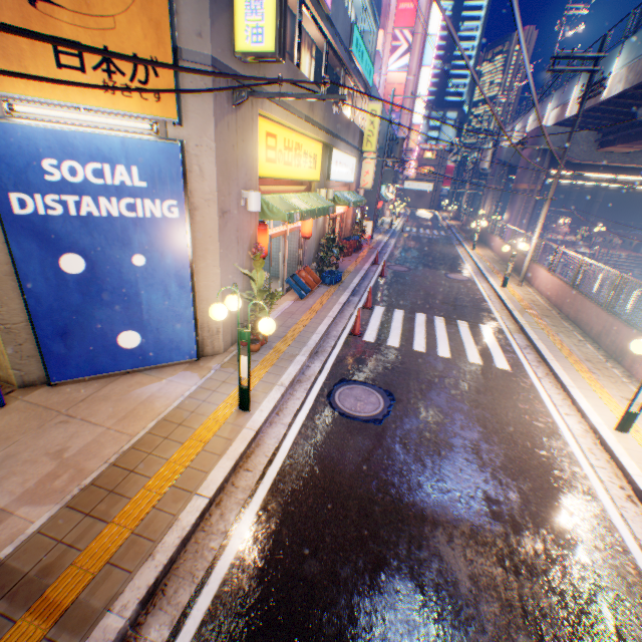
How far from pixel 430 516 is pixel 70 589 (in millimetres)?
4358

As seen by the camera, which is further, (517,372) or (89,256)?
(517,372)

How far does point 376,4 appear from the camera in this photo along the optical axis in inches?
619

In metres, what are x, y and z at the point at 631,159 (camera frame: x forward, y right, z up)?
(23.95, 23.17, 12.01)

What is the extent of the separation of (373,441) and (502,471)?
219 centimetres

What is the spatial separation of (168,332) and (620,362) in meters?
11.8

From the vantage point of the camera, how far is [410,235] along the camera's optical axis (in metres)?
31.7

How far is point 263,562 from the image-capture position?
3.88 metres

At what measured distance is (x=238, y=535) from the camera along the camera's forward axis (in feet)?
13.6

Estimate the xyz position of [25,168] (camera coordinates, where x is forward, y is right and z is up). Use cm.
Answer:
(477, -439, 227)

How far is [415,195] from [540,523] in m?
76.4

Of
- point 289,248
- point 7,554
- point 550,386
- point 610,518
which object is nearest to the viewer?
point 7,554

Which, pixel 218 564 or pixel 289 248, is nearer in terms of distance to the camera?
pixel 218 564

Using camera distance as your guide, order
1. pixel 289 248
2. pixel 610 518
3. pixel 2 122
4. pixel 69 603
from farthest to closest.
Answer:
pixel 289 248 > pixel 610 518 > pixel 2 122 > pixel 69 603

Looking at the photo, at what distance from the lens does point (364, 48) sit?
1491 cm

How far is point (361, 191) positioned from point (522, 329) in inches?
507

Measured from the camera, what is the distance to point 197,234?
254 inches

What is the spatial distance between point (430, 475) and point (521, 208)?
1154 inches

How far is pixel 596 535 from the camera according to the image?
4574mm

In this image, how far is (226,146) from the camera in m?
6.34

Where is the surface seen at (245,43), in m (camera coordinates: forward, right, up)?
(5.90, -1.39, 5.10)

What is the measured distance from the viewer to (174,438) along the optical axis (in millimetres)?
5242

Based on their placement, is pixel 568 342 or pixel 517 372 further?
pixel 568 342
